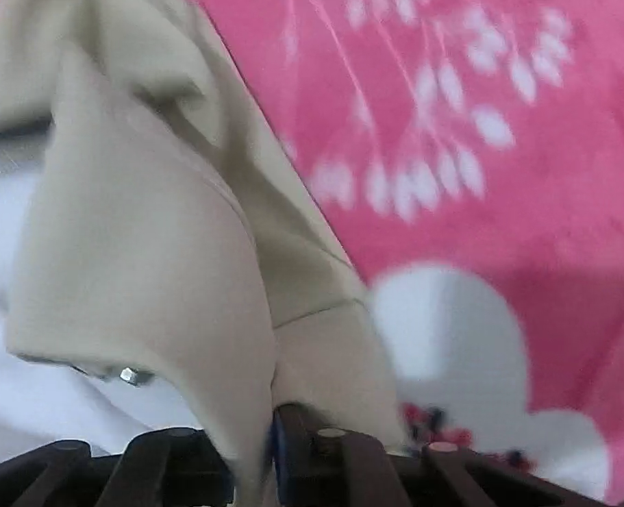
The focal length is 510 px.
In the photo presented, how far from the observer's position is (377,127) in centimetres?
21.3

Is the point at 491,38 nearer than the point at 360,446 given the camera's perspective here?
No

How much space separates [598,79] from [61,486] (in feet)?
0.81

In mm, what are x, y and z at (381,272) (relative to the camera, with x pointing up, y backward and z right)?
(-7, -203, 28)

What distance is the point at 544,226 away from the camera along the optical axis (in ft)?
0.64

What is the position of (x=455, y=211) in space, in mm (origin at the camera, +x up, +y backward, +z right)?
(18, -203, 59)

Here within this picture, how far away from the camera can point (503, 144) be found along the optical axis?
0.667 ft

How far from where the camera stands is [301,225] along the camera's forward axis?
0.20m

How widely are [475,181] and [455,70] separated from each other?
0.05 meters

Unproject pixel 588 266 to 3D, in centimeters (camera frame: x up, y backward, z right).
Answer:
(-0.2, -19.1, 11.5)

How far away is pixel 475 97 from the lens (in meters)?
0.21

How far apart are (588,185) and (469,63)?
73mm

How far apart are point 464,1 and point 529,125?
0.07 m

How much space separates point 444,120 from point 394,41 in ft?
0.15

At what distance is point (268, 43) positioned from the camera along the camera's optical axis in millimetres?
229

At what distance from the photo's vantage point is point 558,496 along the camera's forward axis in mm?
68

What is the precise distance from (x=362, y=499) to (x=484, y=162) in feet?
0.55

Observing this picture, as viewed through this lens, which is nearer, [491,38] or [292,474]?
[292,474]

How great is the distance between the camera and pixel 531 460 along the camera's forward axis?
18.3cm

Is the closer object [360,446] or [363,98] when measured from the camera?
[360,446]

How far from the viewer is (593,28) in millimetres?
205
